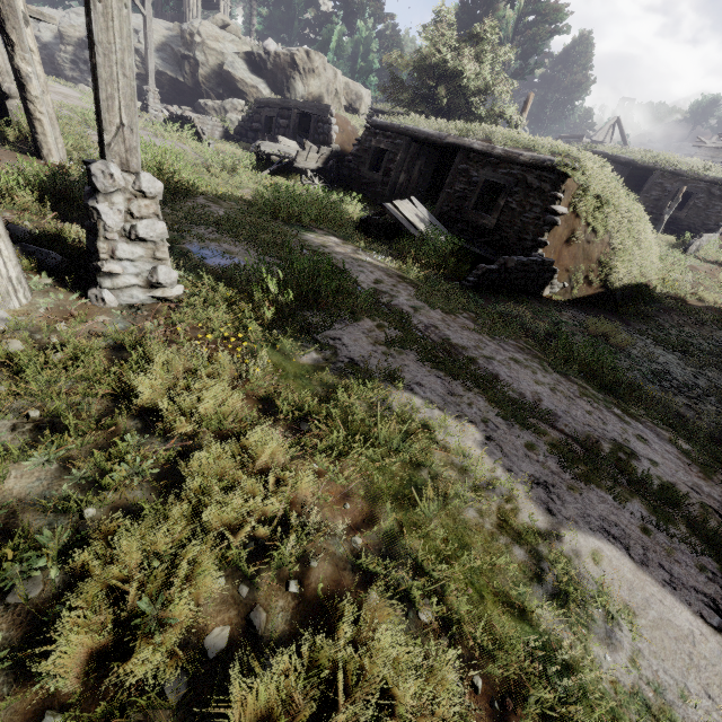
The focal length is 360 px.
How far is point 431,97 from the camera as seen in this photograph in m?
19.5

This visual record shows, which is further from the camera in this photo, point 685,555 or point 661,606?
point 685,555

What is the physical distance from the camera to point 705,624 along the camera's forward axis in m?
2.31

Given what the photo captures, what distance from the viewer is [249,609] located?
6.00 ft

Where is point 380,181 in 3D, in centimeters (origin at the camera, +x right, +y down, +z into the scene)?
(74, -677, 1359)

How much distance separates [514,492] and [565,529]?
1.35ft

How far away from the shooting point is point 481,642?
1.97 m

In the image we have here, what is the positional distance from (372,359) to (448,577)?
7.28ft

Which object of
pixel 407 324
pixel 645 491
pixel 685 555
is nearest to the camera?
pixel 685 555

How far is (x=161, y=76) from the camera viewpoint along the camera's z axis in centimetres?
2075

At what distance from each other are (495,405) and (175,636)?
329 cm

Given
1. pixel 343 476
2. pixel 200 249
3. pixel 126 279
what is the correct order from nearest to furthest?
pixel 343 476, pixel 126 279, pixel 200 249

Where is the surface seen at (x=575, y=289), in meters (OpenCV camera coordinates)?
(5.92, -1.97, 9.94)

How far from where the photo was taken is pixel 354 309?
5.00 m

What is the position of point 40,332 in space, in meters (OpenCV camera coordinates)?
(-2.69, -0.24, 3.02)

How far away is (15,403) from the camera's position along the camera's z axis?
7.89 ft

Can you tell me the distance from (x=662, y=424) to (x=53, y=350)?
647 centimetres

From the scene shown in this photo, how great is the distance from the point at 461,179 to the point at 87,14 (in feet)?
32.9

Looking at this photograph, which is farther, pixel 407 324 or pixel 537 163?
pixel 537 163

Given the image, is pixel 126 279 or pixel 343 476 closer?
pixel 343 476

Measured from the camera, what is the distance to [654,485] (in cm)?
355

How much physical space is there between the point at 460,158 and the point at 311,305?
359 inches

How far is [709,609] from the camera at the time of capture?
243cm
